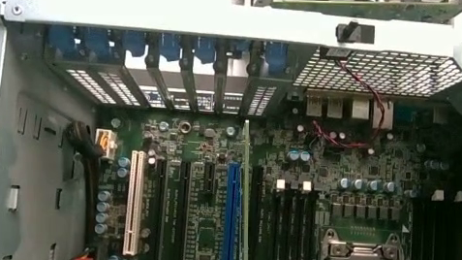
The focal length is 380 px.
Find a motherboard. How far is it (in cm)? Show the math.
Position in the image: (275, 217)
Edge pixels: (95, 234), (411, 233)
Size in the image = √((411 − 95)² + (234 − 233)²) = 316 px
True size ≈ 27.5 cm
Distance = focal length × true size / size in the image = 380 × 27.5 / 316 = 33.1 cm
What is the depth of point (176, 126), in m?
0.336
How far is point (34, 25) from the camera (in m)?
0.213
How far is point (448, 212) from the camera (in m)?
0.334
